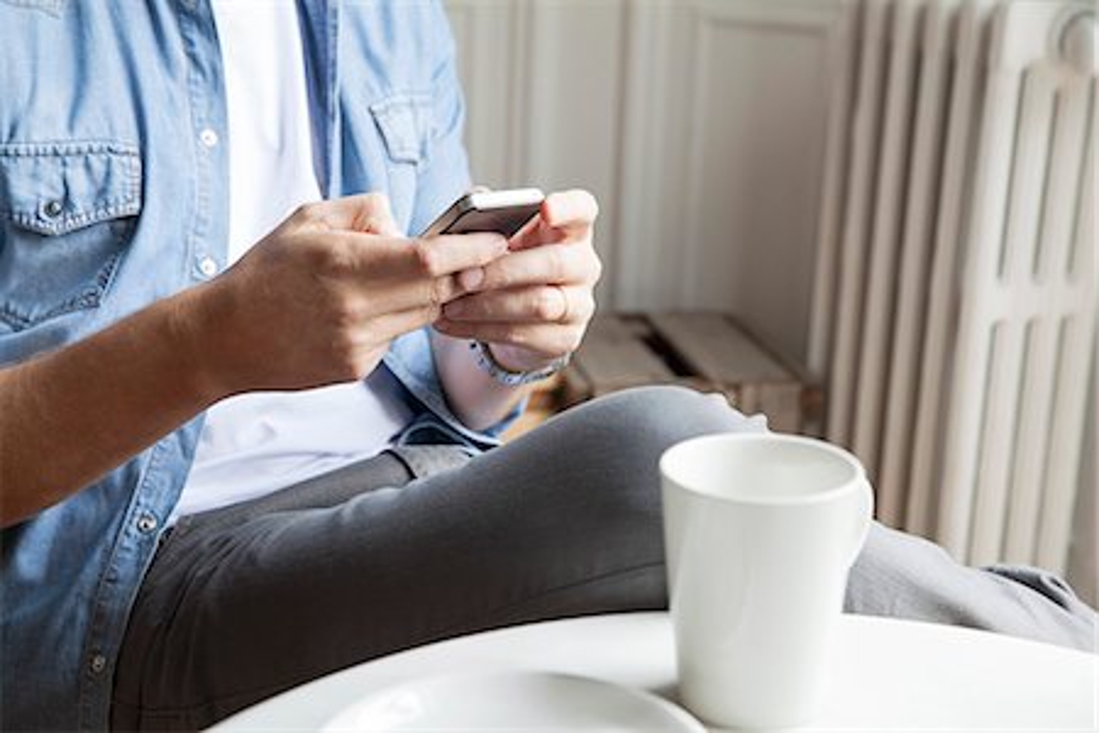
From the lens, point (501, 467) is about 5.1 feet away.
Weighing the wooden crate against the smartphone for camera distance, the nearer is the smartphone.
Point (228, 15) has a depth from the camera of 6.2 feet.
